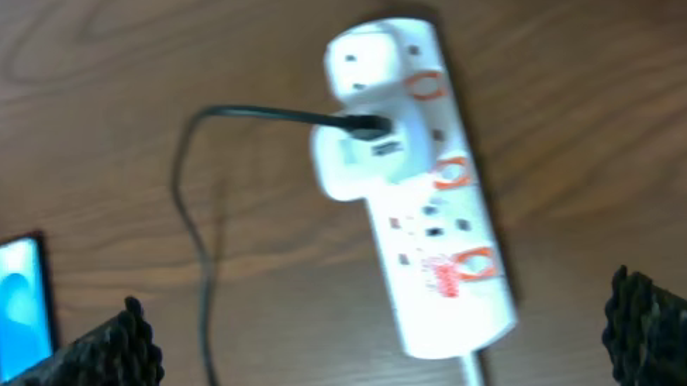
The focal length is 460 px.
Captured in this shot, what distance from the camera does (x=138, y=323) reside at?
0.095 m

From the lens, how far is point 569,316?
26.4cm

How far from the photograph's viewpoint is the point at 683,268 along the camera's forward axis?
24.2 centimetres

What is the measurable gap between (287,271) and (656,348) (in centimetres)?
27.8

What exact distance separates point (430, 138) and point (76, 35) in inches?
14.15

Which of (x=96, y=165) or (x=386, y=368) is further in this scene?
(x=96, y=165)

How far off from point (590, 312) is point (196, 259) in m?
0.280

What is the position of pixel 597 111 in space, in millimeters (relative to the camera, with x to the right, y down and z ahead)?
(148, -47, 256)

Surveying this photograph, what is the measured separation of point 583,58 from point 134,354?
271 millimetres

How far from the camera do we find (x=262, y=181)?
34.4 cm

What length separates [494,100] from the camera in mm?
279

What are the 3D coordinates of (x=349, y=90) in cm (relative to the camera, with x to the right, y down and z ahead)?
(0.4, -6.3, 28.0)

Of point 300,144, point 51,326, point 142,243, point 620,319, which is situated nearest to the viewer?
point 620,319

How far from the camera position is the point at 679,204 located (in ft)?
0.793

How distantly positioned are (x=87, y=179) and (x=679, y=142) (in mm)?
448

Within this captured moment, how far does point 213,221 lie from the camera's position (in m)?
0.362

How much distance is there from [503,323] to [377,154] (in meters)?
0.120

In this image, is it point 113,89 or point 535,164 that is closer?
point 535,164

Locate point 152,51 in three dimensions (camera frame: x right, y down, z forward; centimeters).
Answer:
(-16.1, -12.0, 38.6)

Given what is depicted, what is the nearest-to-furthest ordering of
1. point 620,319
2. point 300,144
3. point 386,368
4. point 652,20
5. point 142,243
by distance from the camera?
point 620,319, point 652,20, point 386,368, point 300,144, point 142,243

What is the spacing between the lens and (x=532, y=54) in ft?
0.884

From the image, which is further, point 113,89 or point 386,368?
point 113,89

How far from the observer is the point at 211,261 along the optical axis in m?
0.362
